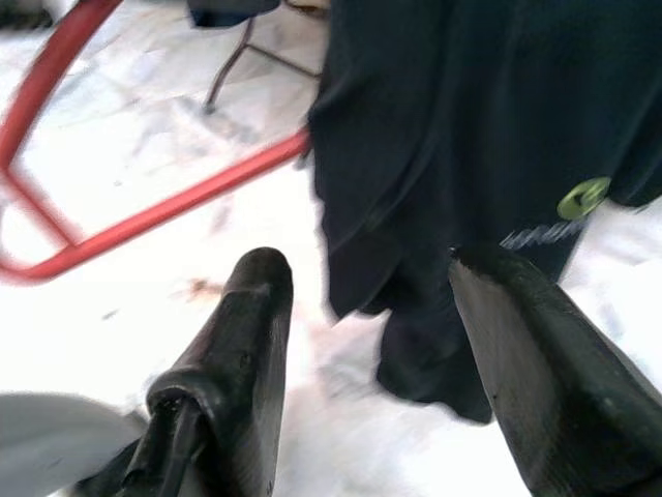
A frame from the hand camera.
What's the spatial distance between the point at x=551, y=305 and the point at x=235, y=317? (in inches) Round it. Format: JSON
=> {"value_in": 2}
What's the spatial distance between the point at x=438, y=15 and the point at x=164, y=301? (in inches) Round it. Format: JSON
=> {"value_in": 36}
What's the spatial distance between the point at x=600, y=304 and the point at x=130, y=379? (in inches) Round it. Format: JSON
=> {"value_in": 37}
What is the depth separation between the point at x=551, y=305 and the point at x=130, y=379, the farther of the two? (in inches) Round it. Format: JSON
=> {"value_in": 30}
how much further is the point at x=600, y=304 than the point at x=591, y=333 from the cam
(in inches) Round it. Format: JSON
=> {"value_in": 30}
